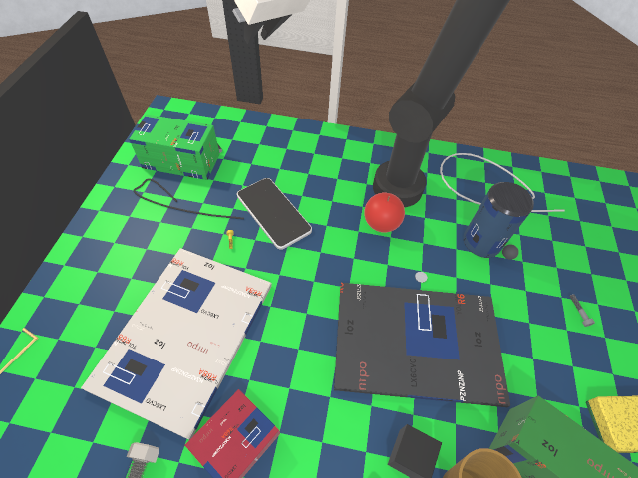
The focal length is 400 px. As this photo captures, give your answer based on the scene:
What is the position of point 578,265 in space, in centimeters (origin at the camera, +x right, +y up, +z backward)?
(43.6, -4.4, -68.0)

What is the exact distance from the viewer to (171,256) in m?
0.656

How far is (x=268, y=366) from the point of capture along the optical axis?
0.563m

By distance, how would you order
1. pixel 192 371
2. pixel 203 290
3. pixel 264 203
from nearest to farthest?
1. pixel 192 371
2. pixel 203 290
3. pixel 264 203

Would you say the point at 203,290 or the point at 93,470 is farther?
the point at 203,290

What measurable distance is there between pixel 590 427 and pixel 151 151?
2.597 ft

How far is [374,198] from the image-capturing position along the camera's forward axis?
670 millimetres

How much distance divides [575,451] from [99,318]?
633 millimetres

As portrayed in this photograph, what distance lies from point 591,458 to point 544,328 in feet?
0.673

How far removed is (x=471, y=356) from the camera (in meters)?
0.574

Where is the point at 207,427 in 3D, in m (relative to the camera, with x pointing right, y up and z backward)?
(-0.135, -0.229, -0.490)

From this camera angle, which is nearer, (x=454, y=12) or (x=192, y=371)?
(x=454, y=12)

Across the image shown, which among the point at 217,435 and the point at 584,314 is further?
the point at 584,314

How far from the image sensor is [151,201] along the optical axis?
28.08 inches

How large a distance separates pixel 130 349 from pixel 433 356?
1.384 ft

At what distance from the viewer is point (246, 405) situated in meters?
0.506

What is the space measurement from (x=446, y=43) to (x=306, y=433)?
0.517 m

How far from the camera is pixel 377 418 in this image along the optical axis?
53.1 centimetres

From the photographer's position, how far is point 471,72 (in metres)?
2.546

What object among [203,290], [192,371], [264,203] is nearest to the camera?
[192,371]

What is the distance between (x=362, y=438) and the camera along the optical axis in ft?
1.697

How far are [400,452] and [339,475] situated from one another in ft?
0.274

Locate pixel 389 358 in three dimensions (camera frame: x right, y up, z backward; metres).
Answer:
(0.098, -0.168, -0.567)
